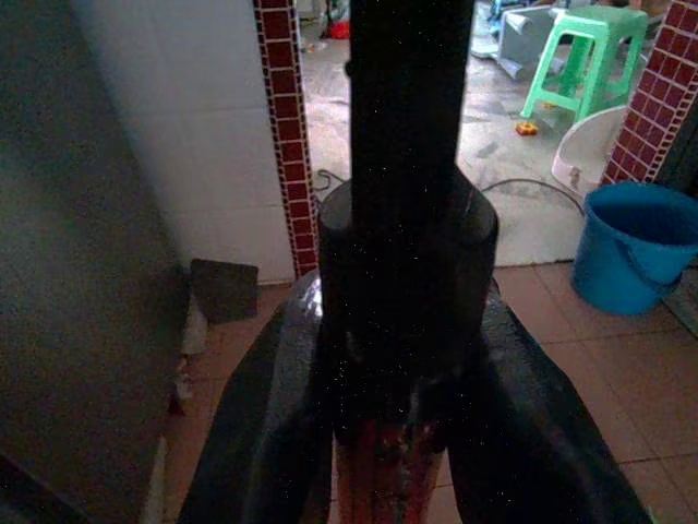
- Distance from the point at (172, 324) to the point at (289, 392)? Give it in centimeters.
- Close to 99.2 centimeters.
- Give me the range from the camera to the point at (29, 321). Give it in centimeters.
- The camera is 52.6 centimeters from the point at (29, 321).
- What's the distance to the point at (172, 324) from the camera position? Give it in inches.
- I'd say 38.1 inches.
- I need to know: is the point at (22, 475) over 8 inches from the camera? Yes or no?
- yes
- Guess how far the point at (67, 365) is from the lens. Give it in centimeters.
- Looks like 59.2 centimeters.
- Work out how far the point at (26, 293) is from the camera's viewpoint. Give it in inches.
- The point at (26, 293) sits about 20.7 inches away.
